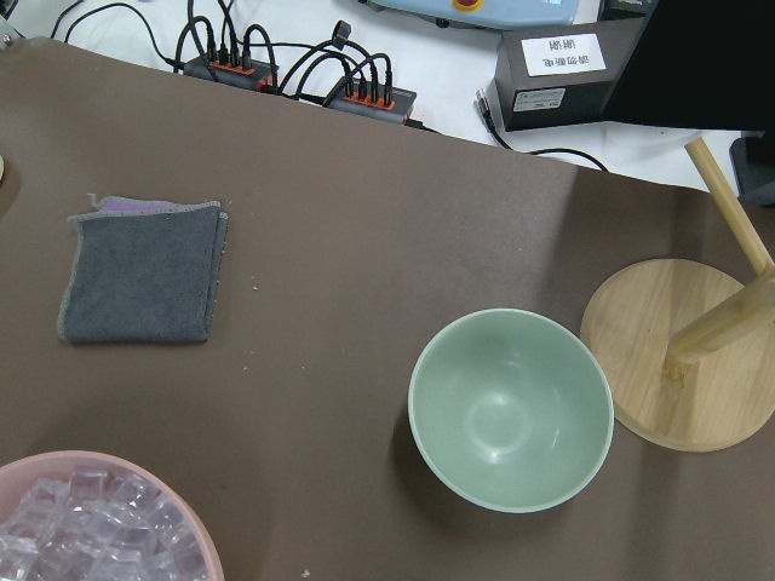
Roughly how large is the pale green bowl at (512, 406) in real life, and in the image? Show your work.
Real size ≈ 13.4 cm
Edges: (408, 410), (613, 410)
Size in the image = 613 − 408 = 205 px
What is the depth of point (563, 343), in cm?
38.9
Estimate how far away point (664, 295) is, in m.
0.440
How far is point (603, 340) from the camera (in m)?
0.429
